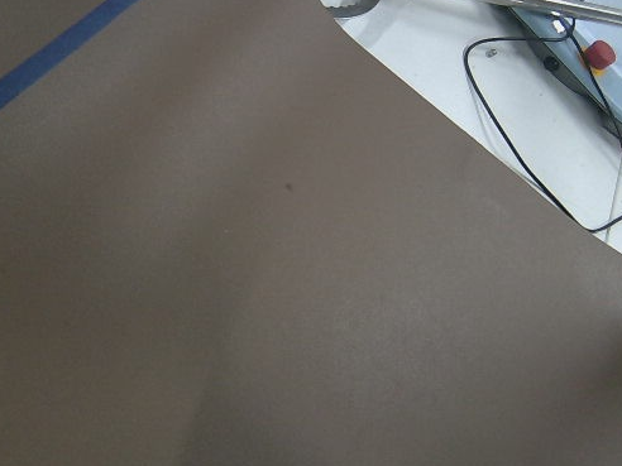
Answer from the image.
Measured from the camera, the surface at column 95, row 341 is 22.0 centimeters away.
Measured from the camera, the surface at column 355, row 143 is 31.9 centimeters away.
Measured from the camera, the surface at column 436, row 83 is 54.1 centimeters away.
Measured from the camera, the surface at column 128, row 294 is 23.2 centimeters away.
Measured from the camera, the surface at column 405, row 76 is 52.5 centimeters away.
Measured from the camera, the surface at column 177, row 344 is 23.3 centimeters away.
